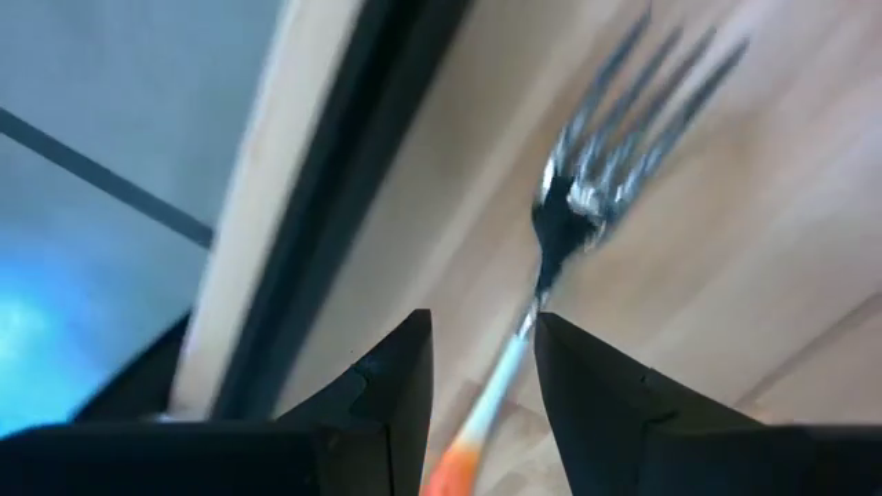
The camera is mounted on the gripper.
(1) The fork at column 572, row 207 within 1 inch of the fingers' ends? Write 1 for yes and 0 for no.
Solution: 0
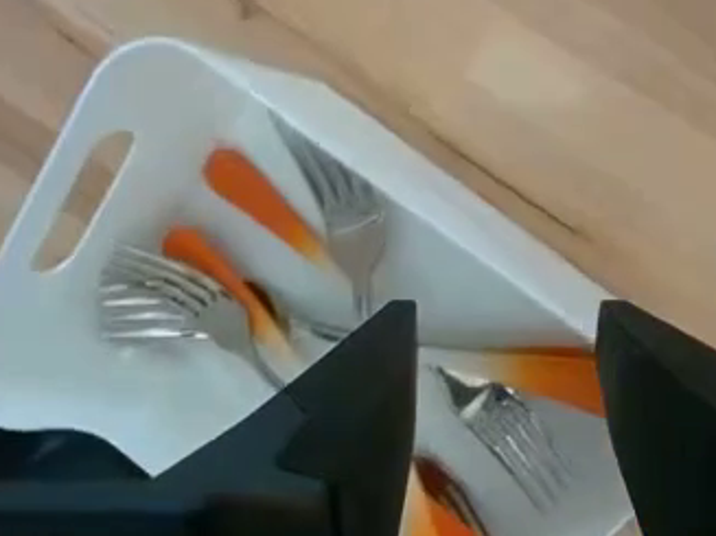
(2) The white tray at column 156, row 57 within 3 inches of the fingers' ends? Write 1 for yes and 0 for no.
Solution: 0
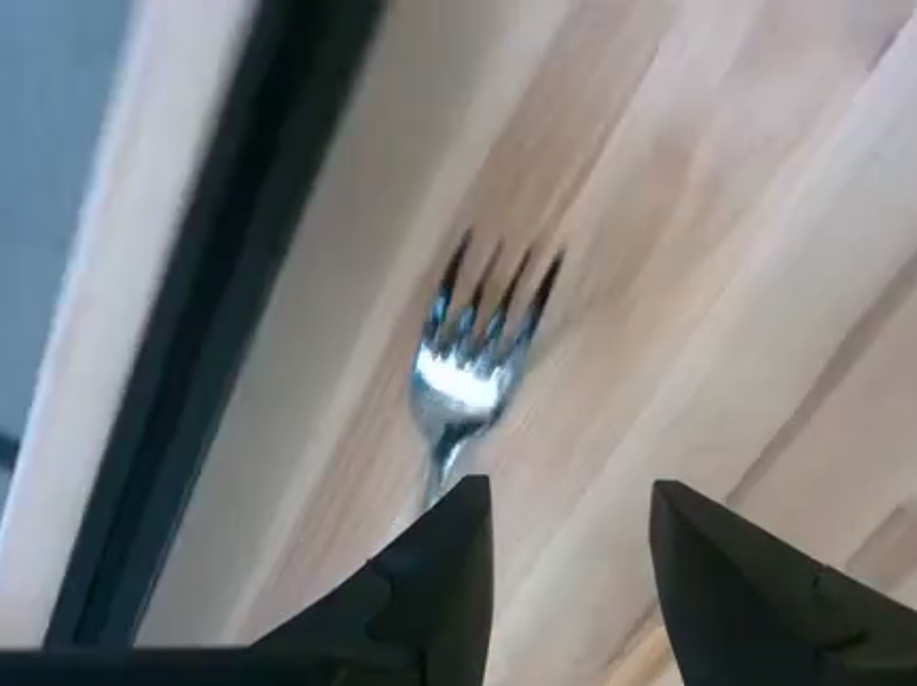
(3) The dark frame rail at column 231, row 276 within 8 inches of the fingers' ends? Write 1 for yes and 0 for no.
Solution: 1
